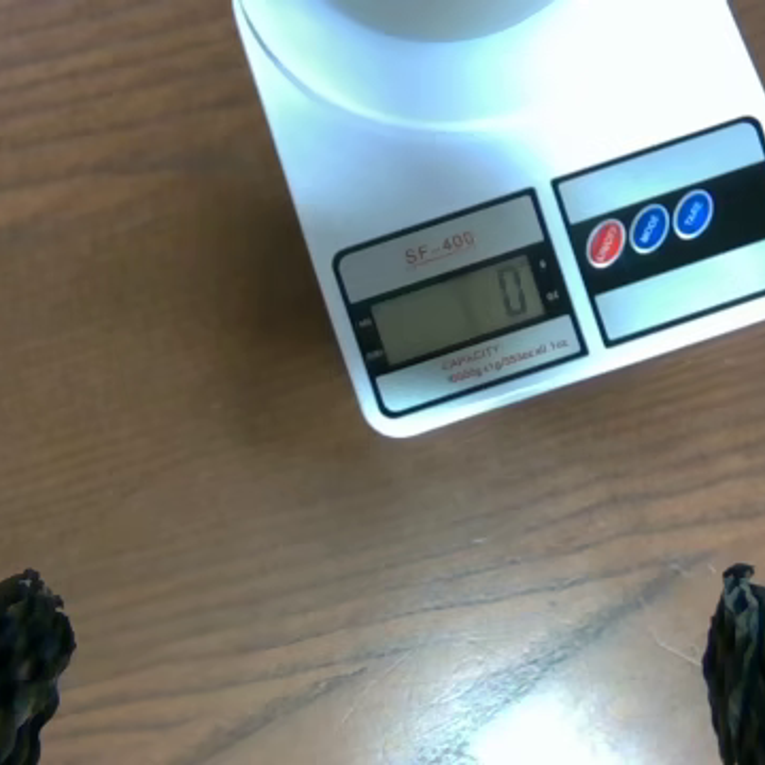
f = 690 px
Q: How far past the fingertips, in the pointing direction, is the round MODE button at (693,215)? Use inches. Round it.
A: ~6 in.
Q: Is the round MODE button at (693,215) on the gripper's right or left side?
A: Right.
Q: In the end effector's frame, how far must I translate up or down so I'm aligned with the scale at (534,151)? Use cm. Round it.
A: Up: 4 cm.
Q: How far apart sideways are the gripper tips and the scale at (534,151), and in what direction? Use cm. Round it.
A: Right: 5 cm.
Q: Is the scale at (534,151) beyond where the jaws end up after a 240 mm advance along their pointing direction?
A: No.
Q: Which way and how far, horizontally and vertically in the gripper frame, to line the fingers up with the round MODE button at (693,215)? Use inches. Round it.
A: Right: 4 in; up: 1 in.
